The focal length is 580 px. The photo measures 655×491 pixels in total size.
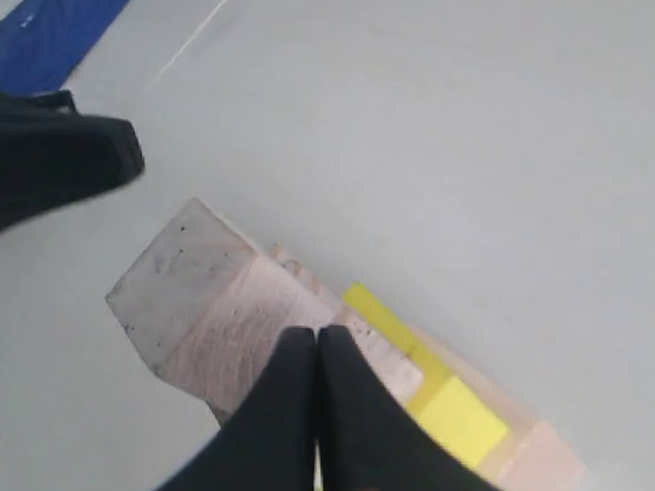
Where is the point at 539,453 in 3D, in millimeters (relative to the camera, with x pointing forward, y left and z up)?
(238, -83, -82)

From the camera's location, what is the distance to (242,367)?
143 millimetres

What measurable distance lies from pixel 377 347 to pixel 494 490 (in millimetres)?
105

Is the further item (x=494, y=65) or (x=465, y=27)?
(x=465, y=27)

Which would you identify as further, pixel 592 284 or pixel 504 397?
pixel 592 284

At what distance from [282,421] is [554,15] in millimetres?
450

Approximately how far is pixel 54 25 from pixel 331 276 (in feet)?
3.519

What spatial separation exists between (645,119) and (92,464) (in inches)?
18.33

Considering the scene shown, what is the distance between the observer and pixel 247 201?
0.531 m

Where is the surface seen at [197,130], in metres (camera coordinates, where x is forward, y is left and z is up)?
(0.643, 0.146, 0.129)

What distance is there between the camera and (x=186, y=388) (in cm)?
13.9

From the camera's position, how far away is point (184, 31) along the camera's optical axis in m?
0.801

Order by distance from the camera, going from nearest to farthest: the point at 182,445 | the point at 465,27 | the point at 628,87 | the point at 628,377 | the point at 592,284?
the point at 628,377 < the point at 592,284 < the point at 628,87 < the point at 182,445 < the point at 465,27

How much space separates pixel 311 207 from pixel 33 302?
1.188ft

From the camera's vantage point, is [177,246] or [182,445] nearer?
[177,246]

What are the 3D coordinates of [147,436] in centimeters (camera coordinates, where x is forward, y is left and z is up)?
(44.9, 13.7, -14.5)

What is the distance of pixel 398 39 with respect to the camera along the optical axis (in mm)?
531

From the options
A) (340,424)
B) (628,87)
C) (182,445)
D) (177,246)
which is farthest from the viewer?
(182,445)

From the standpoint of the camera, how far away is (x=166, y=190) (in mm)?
613

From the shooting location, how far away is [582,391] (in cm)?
30.8

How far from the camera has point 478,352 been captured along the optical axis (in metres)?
0.347

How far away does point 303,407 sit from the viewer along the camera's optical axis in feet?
0.287
